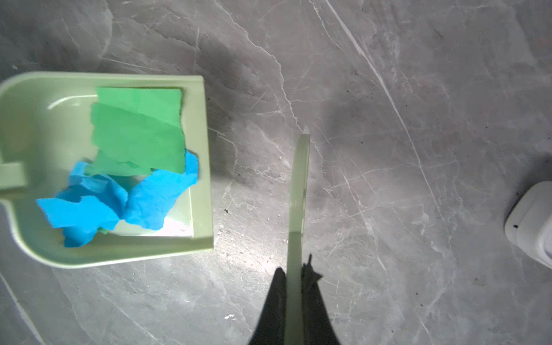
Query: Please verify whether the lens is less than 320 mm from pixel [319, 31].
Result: Yes.
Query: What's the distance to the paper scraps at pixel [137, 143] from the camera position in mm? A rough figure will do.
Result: 143
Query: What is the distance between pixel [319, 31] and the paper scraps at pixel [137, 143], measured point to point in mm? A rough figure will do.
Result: 219
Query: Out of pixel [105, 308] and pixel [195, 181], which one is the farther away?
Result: pixel [105, 308]
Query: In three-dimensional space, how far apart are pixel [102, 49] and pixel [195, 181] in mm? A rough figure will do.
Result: 201
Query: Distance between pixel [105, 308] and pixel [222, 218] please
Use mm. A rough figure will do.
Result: 170
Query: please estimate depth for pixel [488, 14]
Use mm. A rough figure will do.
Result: 243
